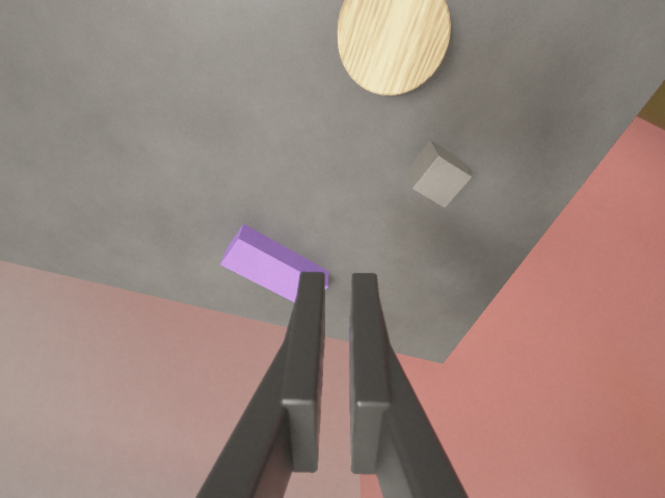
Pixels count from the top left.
How much more depth does the surface at x=335, y=419 have than the cylinder near x=393, y=42?
400 mm
Is it the surface at x=499, y=307 or the block near x=437, y=174 that's farther from the camera?
The surface at x=499, y=307
Estimate the camera's range to the surface at x=639, y=25.
221 mm
Say the depth of the surface at x=128, y=186.
281 mm
Is the surface at x=444, y=232 farther from the camera than the surface at x=390, y=88, or is it the other way around?
The surface at x=444, y=232
